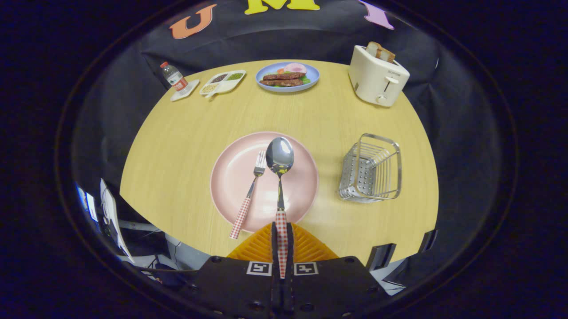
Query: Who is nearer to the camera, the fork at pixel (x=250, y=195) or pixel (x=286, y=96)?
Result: The fork at pixel (x=250, y=195) is nearer the lens.
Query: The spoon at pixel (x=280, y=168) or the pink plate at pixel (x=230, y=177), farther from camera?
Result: The pink plate sits farther back.
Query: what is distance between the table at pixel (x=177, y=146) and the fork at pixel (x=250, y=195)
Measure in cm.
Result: That's roughly 27.8 centimetres.
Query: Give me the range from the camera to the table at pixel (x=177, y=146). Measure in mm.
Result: Depth: 308 millimetres.
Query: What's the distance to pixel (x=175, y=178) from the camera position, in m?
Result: 0.272 metres or so.
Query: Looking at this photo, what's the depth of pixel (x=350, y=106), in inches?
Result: Looks like 13.0 inches.
